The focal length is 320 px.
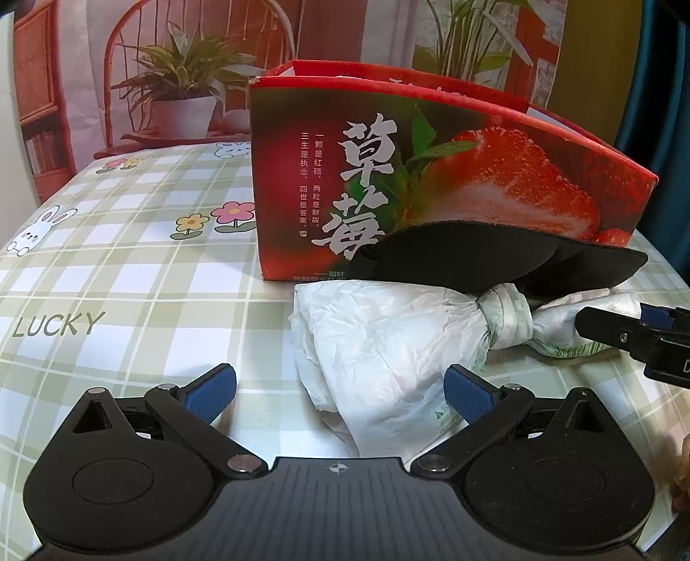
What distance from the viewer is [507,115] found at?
132 millimetres

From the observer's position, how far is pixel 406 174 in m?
0.16

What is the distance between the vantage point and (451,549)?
0.04 metres

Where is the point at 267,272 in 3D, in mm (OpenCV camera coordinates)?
(-44, -10, 200)

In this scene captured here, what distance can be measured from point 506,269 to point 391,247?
61 millimetres

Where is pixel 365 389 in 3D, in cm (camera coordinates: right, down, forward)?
(1.0, 3.7, 11.7)

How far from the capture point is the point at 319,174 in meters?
0.16

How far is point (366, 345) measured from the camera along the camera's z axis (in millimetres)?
129

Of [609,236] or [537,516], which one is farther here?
[609,236]

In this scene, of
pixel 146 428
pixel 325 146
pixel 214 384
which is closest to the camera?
pixel 146 428

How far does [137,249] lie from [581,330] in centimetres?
31.5

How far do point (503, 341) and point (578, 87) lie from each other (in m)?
0.67

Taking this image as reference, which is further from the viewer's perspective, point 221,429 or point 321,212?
point 321,212

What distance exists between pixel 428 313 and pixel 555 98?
63.8 cm

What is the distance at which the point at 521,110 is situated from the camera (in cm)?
30.7

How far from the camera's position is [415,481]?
0.177 feet

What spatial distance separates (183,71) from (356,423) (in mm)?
621

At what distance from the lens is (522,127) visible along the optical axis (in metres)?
0.14

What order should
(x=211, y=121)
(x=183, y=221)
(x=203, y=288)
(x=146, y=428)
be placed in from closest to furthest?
1. (x=146, y=428)
2. (x=203, y=288)
3. (x=183, y=221)
4. (x=211, y=121)

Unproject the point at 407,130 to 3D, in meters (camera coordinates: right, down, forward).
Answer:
(0.034, -0.077, 0.141)

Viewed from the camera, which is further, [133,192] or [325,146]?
[133,192]

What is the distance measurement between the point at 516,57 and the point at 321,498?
2.200 ft

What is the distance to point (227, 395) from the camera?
123mm
